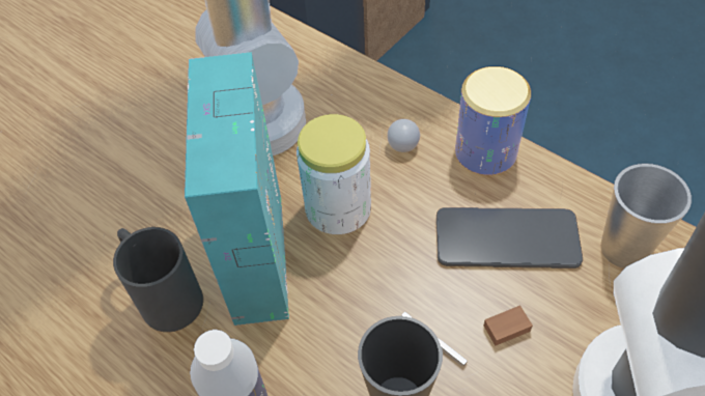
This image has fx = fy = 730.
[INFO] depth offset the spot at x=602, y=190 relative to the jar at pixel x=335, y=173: 11 centimetres
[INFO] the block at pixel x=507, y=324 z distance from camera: 73 centimetres
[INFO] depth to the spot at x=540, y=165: 87 centimetres
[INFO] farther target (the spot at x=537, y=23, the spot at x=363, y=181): the spot at x=537, y=23
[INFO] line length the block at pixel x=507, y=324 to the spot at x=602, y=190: 22 centimetres
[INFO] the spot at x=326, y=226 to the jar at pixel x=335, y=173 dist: 9 centimetres
